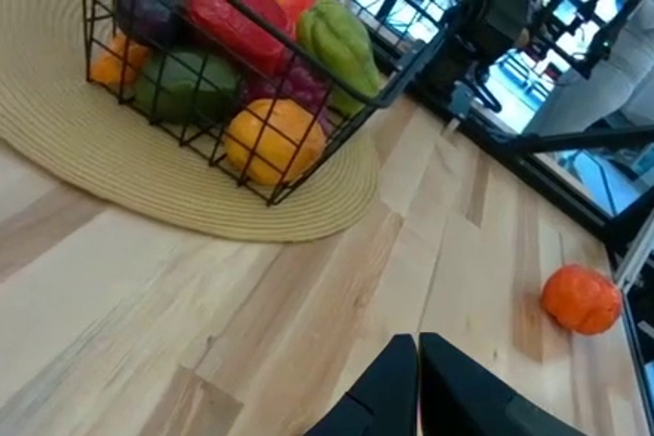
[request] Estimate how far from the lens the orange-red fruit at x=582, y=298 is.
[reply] 47.9 cm or so.
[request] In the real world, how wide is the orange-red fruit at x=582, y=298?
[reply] My estimate is 7.7 cm.
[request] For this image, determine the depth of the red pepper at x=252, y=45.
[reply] I'd say 35.2 cm.
